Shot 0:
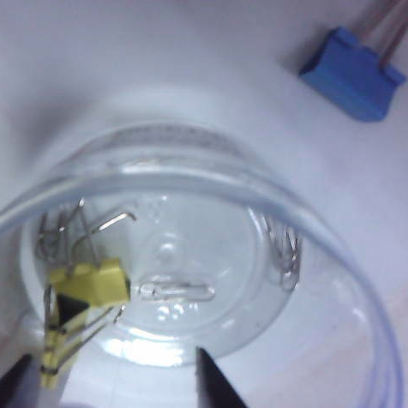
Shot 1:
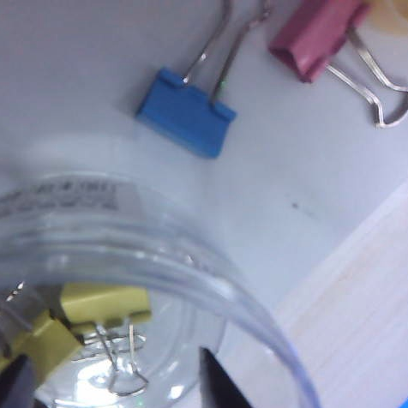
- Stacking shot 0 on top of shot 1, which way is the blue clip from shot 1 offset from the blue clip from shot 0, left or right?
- left
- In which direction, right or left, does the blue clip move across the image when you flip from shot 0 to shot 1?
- left
